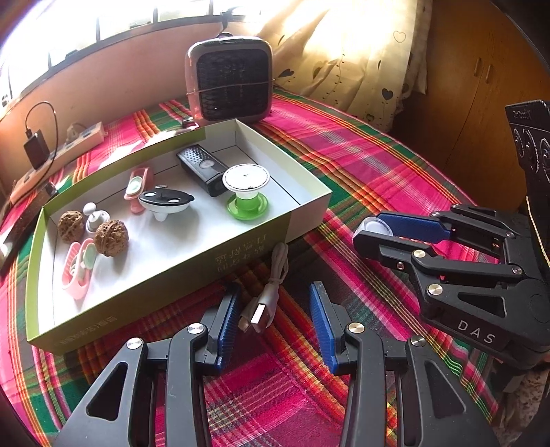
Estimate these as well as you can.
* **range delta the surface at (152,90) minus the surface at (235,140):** 0.129 metres
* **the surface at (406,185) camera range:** 0.218 metres
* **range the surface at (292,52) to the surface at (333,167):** 0.402 metres
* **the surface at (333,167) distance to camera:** 0.218 metres
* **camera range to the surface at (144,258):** 0.133 metres
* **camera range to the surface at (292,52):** 0.374 metres
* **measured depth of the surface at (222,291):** 0.126 metres
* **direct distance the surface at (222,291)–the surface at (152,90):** 0.506 metres
